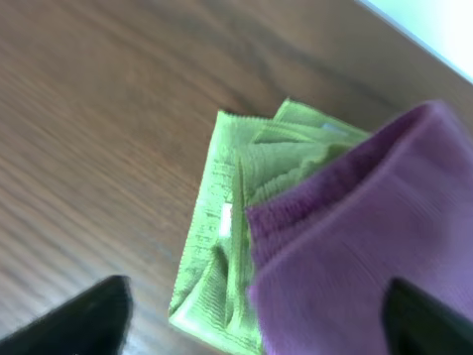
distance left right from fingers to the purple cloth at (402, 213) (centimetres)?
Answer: 7.4 cm to the right, more or less.
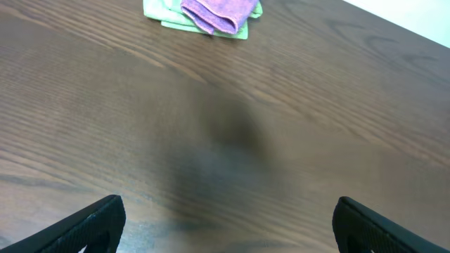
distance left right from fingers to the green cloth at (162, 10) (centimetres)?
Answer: 9.4 cm to the left, more or less.
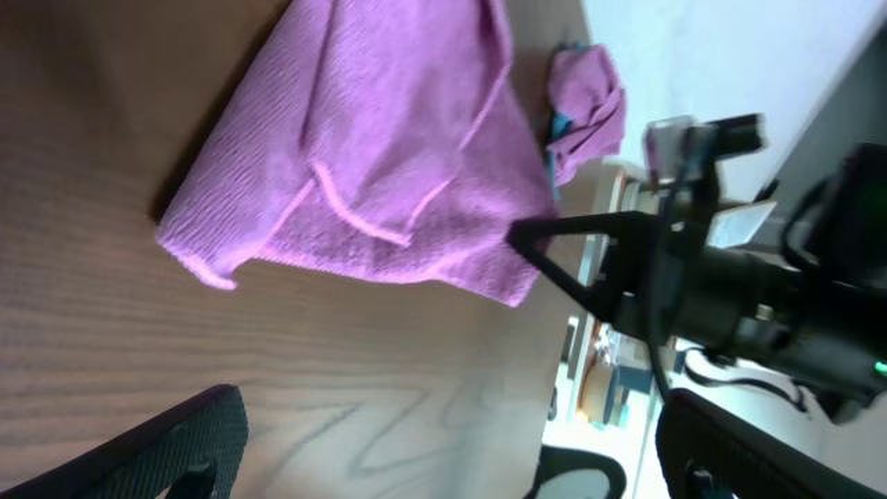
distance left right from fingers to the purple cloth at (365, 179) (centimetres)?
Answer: 4.4 cm to the left, more or less.
